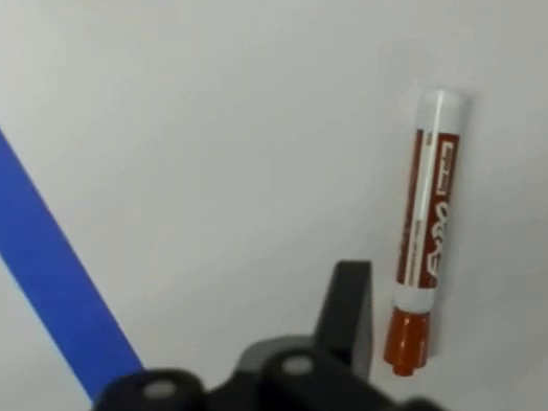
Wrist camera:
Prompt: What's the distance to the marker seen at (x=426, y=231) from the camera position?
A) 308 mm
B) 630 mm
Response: A

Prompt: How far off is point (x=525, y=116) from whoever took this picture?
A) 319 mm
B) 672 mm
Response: A

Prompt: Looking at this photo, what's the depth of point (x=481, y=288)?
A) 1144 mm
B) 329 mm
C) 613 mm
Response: B

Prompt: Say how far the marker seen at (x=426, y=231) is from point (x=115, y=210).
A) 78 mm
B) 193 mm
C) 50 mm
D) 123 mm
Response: D

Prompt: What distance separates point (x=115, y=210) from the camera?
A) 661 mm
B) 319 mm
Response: B

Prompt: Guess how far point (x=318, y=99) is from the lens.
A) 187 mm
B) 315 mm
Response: B

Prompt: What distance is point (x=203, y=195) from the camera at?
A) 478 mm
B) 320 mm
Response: B

